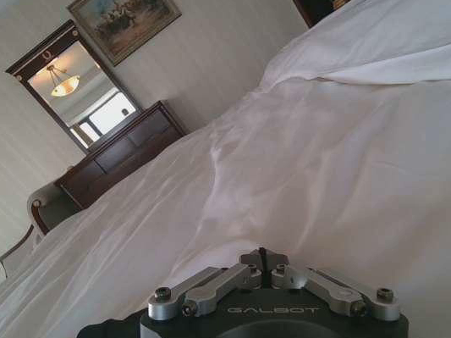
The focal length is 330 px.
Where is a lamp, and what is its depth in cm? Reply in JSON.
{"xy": [64, 87], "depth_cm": 299.6}
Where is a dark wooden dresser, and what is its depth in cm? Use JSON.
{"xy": [141, 138], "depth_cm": 278.7}
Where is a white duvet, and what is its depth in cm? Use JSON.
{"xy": [366, 163], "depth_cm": 22.5}
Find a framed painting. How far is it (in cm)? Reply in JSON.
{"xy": [123, 12], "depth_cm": 293.5}
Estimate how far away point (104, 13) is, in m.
2.916
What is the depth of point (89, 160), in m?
2.777
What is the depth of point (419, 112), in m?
0.236
